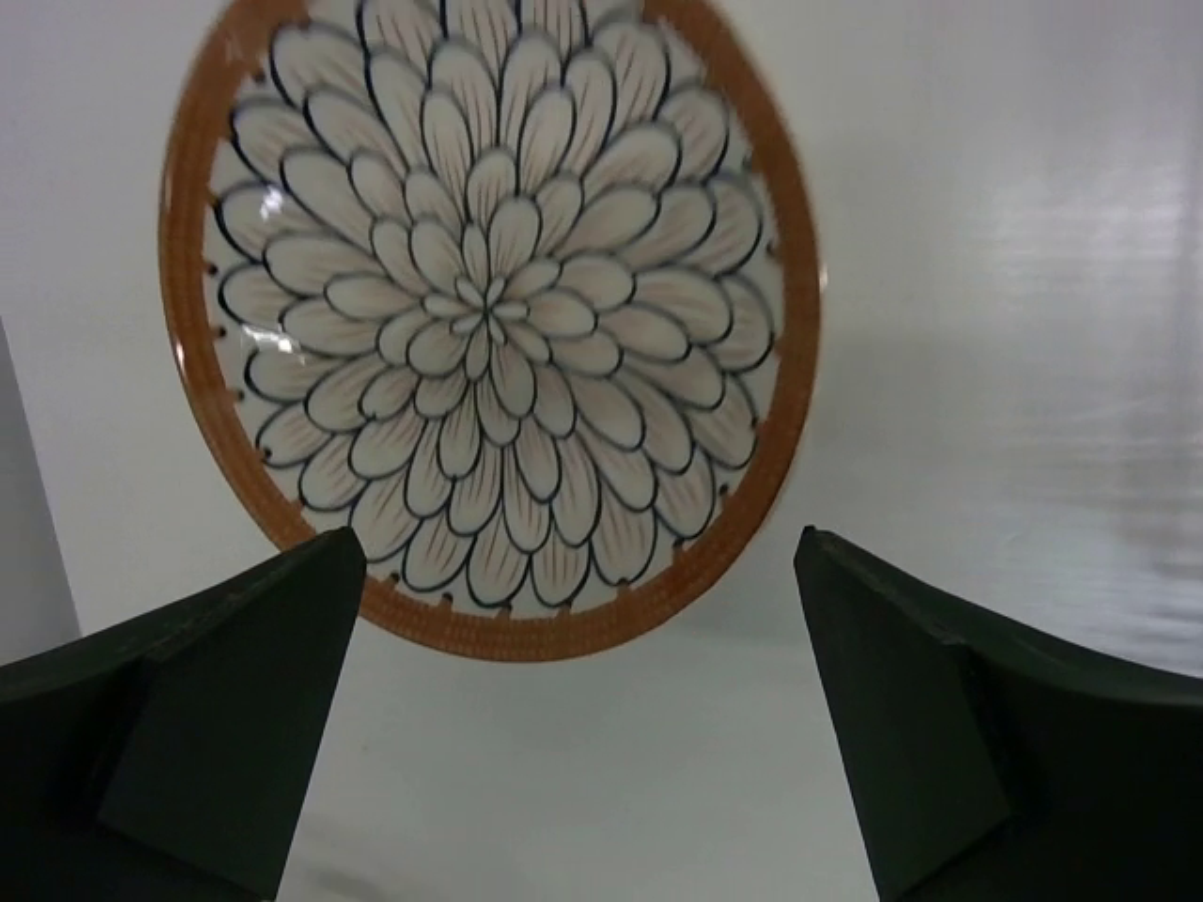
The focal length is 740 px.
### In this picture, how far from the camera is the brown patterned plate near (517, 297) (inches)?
The camera is 8.6 in from the brown patterned plate near (517, 297).

